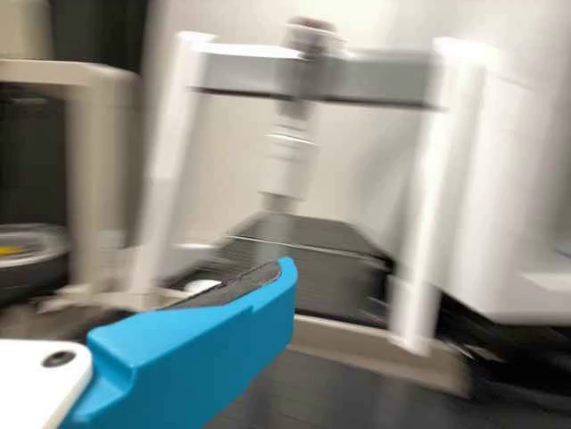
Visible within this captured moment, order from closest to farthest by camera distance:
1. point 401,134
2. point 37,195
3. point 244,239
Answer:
point 401,134
point 244,239
point 37,195

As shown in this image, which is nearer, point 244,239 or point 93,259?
point 93,259

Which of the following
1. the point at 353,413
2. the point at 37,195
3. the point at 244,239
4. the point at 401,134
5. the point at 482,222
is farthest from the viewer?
the point at 37,195

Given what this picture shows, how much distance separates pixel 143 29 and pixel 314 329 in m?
1.054

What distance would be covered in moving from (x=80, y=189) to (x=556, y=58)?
0.384 metres

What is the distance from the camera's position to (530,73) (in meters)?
0.291

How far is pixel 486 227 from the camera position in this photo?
0.329 m

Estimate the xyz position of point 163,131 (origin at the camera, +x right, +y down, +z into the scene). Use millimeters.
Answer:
(-125, -84, 413)

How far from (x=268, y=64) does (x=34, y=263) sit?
1.053ft

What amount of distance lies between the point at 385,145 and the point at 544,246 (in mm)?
261

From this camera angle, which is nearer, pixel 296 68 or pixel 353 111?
pixel 296 68

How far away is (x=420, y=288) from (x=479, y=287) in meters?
0.049

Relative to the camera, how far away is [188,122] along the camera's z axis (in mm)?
441

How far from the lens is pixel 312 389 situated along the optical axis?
295 millimetres

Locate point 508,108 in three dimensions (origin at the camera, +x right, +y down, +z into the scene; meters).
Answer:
(0.170, -0.080, 0.308)

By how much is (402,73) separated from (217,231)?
0.912 metres

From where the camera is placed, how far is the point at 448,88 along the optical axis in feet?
1.141

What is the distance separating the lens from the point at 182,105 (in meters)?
0.425

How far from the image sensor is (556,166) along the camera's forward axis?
29.7 cm

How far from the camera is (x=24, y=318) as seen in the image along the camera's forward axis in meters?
0.386

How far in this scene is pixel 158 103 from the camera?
1.189 m

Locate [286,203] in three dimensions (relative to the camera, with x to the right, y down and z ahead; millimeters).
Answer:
(1, -10, 398)
